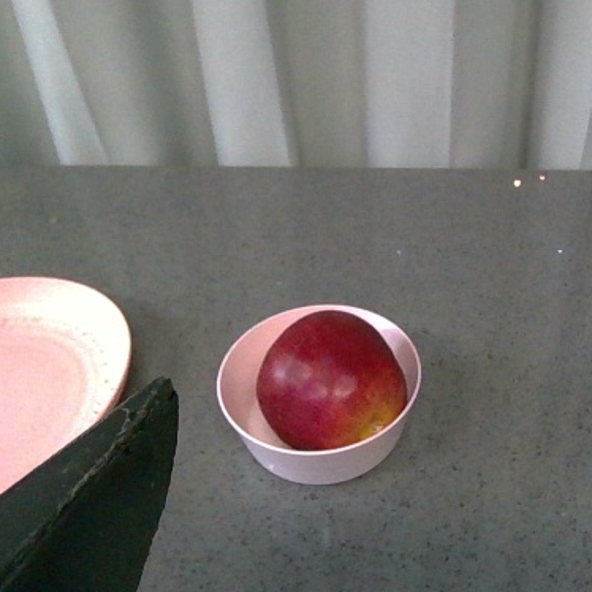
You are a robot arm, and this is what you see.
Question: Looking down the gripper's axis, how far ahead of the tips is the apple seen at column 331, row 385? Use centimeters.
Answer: 18.5 cm

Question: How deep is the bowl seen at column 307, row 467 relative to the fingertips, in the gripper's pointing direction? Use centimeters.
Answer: 16.8 cm

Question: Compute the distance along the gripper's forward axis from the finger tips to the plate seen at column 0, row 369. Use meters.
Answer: 0.265 m

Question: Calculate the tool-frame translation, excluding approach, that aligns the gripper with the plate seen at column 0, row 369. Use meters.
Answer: Left 0.282 m / down 0.222 m

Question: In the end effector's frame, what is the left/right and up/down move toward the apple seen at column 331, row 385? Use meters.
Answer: Left 0.039 m / down 0.163 m

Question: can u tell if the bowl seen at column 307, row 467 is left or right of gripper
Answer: Left

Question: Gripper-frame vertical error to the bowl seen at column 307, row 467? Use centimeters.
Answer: Down 20.8 cm

